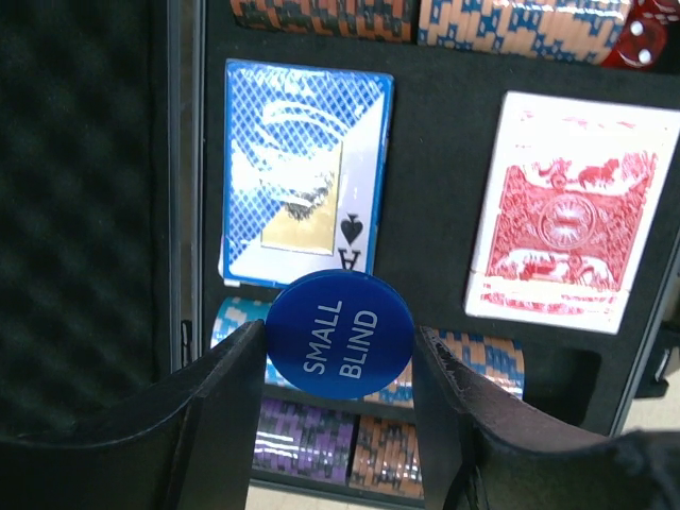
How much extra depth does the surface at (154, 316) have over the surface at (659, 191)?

around 6.0 centimeters

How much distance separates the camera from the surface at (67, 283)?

around 20.5 centimeters

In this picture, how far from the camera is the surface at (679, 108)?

around 16.2 centimeters

